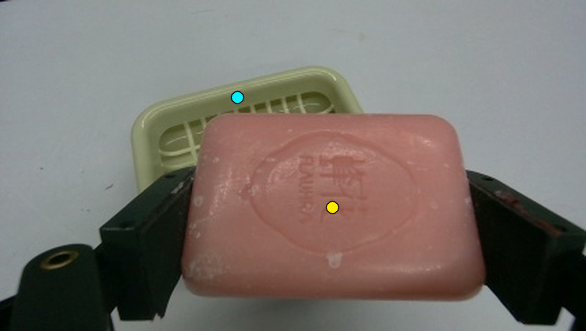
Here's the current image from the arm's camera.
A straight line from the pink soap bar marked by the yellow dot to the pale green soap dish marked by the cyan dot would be 11.7 cm long.
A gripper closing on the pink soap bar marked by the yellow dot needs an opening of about 4.5 cm.
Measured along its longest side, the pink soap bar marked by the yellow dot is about 6.9 cm.
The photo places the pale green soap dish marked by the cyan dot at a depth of 16.9 cm.
